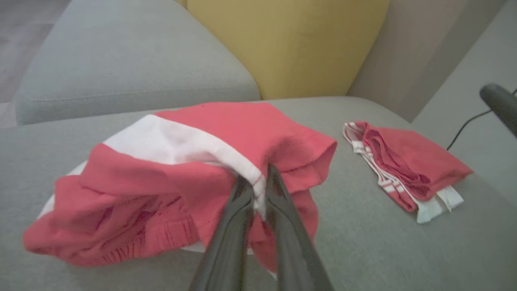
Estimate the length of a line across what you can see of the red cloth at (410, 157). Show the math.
Actual span ~ 15.5 cm
Endpoints: (365, 122), (446, 186)
Span in pixels = sqrt((446 - 365)**2 + (186 - 122)**2) = 103 px
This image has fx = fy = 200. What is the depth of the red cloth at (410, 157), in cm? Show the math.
Distance from the camera = focal length * actual span / span in pixels = 200 * 15.5 / 103 = 30.1 cm
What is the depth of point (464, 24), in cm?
46.2
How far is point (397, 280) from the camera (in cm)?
19.7
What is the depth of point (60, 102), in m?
0.36
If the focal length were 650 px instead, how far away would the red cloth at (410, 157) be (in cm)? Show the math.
Distance from the camera = focal length * actual span / span in pixels = 650 * 15.5 / 103 = 97.8 cm
